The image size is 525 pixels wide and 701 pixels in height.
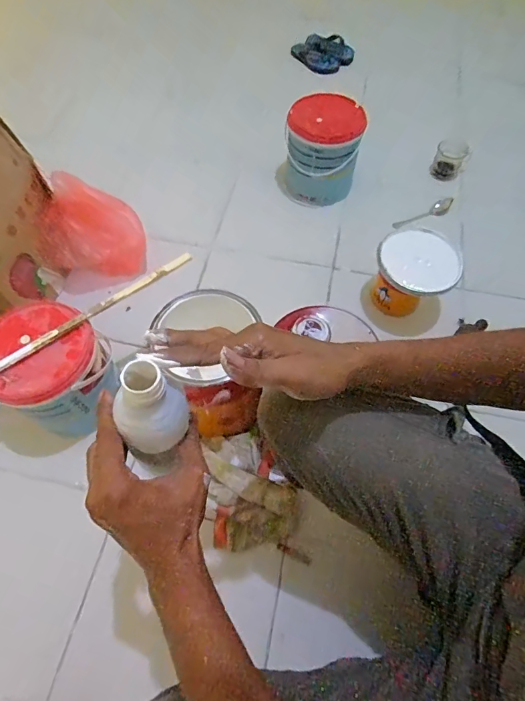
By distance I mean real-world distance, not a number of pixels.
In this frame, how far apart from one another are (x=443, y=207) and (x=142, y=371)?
1.07 meters

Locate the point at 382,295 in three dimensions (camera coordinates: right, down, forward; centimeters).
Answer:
(26.9, -12.2, 93.1)

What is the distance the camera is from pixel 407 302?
3.093 feet

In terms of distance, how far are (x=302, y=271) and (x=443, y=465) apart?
0.72 m

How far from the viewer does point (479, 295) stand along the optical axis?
3.241 feet

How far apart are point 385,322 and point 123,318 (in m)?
0.62

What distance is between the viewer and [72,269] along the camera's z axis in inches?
37.06

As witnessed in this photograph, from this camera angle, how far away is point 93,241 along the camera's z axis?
0.94 metres

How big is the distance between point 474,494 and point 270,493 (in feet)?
1.22

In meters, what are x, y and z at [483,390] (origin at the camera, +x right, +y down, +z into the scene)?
(0.229, 0.042, 0.431)

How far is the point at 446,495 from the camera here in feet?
1.53

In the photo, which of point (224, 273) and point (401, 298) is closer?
point (401, 298)

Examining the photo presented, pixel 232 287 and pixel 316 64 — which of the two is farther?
pixel 316 64

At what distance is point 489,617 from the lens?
401 millimetres

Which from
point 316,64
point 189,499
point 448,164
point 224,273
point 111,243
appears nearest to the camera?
point 189,499

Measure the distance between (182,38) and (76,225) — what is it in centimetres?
49.0

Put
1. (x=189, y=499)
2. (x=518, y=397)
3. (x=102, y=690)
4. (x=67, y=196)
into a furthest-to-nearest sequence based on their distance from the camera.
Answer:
1. (x=67, y=196)
2. (x=102, y=690)
3. (x=518, y=397)
4. (x=189, y=499)

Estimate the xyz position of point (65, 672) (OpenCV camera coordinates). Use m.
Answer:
(-0.305, 0.497, 0.642)

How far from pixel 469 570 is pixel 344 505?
0.14 m

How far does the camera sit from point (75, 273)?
95.1 cm

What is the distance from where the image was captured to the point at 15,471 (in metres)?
0.82

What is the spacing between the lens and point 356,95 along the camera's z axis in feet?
5.62

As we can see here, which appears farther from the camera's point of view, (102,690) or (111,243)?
(111,243)
